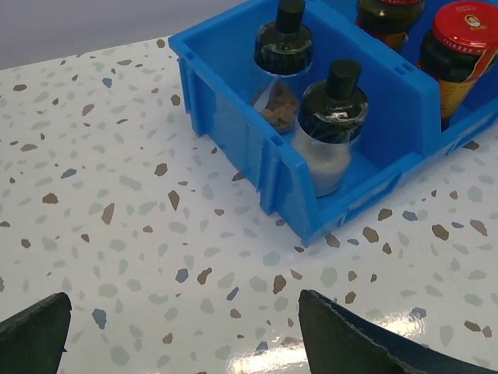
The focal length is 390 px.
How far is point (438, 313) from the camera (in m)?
0.358
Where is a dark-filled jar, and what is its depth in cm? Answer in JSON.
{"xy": [387, 12], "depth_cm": 37.8}
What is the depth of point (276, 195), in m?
0.384
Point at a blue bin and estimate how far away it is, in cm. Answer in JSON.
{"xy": [403, 139], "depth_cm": 38.1}
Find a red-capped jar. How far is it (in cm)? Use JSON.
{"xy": [465, 42], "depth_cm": 32.8}
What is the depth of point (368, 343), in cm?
9.1
